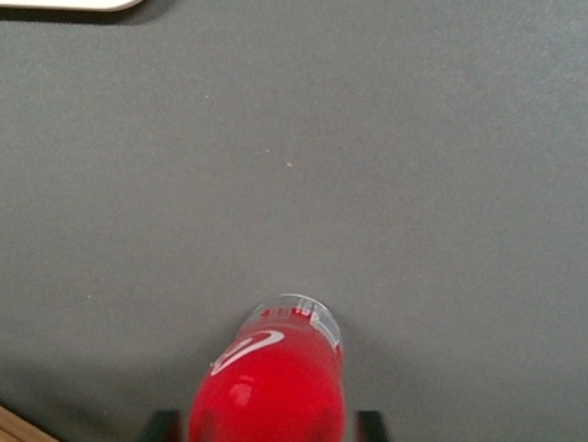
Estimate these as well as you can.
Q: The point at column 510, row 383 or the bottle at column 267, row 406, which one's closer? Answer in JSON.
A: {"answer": "bottle at column 267, row 406"}
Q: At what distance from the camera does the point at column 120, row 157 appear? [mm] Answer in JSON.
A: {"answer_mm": 294}
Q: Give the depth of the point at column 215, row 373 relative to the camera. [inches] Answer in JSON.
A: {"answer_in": 6.6}
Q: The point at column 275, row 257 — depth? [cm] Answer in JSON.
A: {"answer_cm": 29.3}
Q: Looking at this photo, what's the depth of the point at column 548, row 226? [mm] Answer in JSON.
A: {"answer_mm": 286}
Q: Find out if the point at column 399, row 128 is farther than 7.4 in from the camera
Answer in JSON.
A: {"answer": true}
